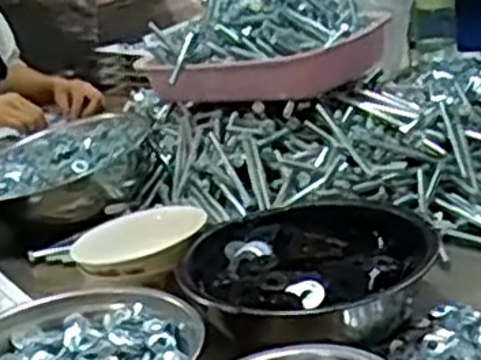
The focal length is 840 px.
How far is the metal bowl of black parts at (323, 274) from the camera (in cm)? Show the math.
Edge pixels: (176, 270), (436, 261)
Real span ≈ 24.6 cm
Apparent span = √((436 − 176)² + (270 − 261)²) = 260 px
Distance from the camera = focal length × real span ÷ apparent span = 840 × 24.6 ÷ 260 = 79.5 cm
